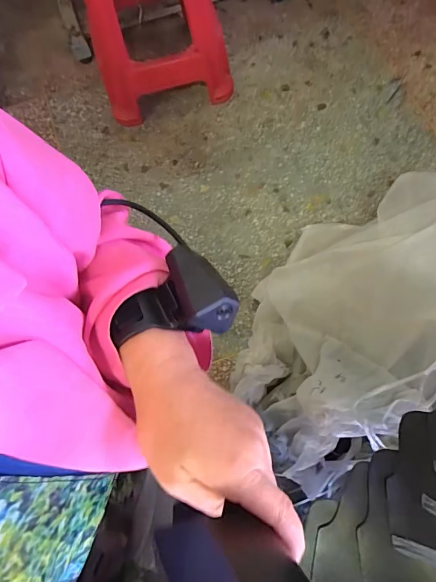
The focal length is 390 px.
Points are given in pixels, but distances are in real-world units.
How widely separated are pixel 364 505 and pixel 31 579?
0.640 feet

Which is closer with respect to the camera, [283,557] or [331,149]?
[283,557]

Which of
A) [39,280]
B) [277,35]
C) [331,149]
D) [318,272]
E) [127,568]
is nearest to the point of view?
[39,280]

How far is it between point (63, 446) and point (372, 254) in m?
0.768

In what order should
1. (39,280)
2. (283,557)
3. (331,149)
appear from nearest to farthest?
(39,280) < (283,557) < (331,149)

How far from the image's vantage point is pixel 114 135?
4.111ft

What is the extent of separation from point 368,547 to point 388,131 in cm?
127.5

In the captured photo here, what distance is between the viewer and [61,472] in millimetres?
212

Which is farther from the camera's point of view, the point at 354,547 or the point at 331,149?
the point at 331,149

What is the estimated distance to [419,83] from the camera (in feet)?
4.110

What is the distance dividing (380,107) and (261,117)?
392 millimetres

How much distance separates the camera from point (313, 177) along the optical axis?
3.929ft

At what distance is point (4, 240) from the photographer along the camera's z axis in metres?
0.191

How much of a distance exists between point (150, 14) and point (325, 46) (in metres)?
0.687

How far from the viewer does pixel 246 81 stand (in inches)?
55.00

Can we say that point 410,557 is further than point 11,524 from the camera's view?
Yes

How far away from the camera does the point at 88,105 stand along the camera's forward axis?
4.517ft

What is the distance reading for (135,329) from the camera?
0.252 m

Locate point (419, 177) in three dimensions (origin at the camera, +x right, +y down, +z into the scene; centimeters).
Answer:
(46.4, -26.2, 86.4)

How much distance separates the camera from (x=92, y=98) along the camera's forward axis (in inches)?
54.66

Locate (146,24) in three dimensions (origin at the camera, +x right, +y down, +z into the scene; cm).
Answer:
(-25.4, -97.9, 141.8)

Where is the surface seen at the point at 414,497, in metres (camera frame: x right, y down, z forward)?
(0.129, 0.134, 0.249)

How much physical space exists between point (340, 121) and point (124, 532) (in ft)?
4.209
